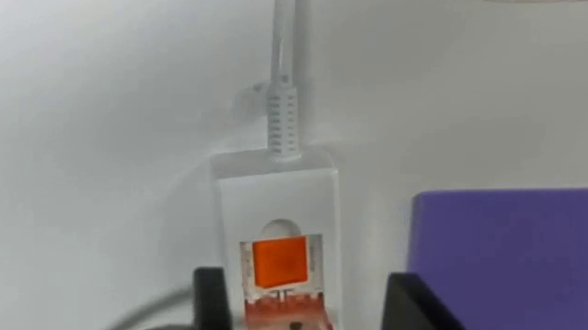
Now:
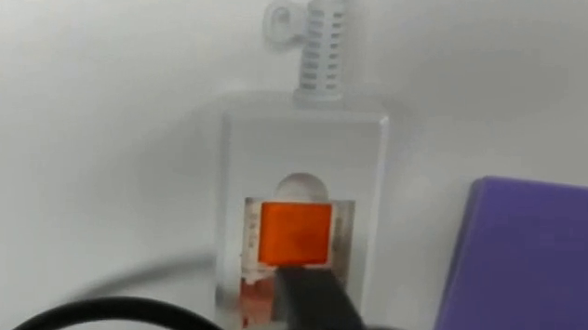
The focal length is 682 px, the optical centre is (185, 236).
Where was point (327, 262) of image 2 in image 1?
[308, 280]
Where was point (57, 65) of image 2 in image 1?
[78, 155]
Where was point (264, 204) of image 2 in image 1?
[254, 244]
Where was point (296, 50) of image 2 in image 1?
[263, 118]
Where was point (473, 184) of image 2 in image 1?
[413, 199]
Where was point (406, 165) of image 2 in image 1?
[359, 192]
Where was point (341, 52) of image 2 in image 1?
[297, 117]
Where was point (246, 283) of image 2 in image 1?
[248, 303]
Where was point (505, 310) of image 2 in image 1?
[454, 291]
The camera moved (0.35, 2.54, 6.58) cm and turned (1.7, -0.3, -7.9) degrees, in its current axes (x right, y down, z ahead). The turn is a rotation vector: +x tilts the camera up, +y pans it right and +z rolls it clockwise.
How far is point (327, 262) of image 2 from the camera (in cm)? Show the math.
In image 1: (308, 280)
Lens distortion: small
Without the rotation = (308, 280) rotated by (-1.7, 0.3, 7.9) degrees = (303, 317)
Parallax in y = 317 - 262 = 55 px
Pixels from centre = 317 - 236 = 81 px
Depth = (focal length * move down - pixels from centre * move ahead) / parallax = (682 * 2.54 - 81 * 6.58) / 55 = (1732.28 - 532.98) / 55 = 1199.3 / 55 = 21.8 cm
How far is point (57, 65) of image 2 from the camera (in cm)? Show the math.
In image 1: (78, 155)
Lens distortion: small
Without the rotation = (78, 155) rotated by (-1.7, 0.3, 7.9) degrees = (93, 162)
Parallax in y = 162 - 65 = 97 px
Pixels from centre = 162 - 236 = -74 px
Depth = (focal length * move down - pixels from centre * move ahead) / parallax = (682 * 2.54 - (-74) * 6.58) / 97 = (1732.28 - (-486.92)) / 97 = 2219.2 / 97 = 22.9 cm
